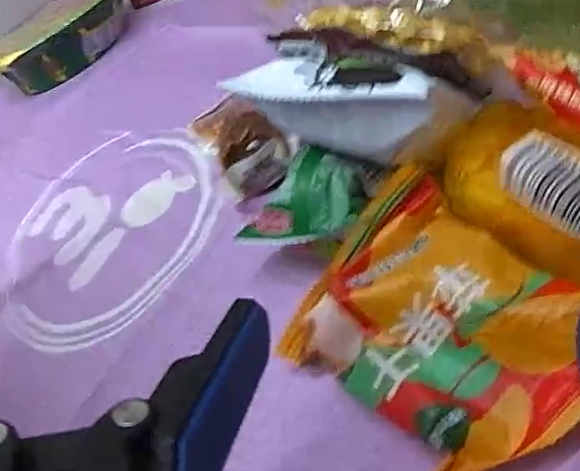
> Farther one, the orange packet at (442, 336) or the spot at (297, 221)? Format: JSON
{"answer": "spot at (297, 221)"}
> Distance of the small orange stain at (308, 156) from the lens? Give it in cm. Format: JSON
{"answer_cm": null}
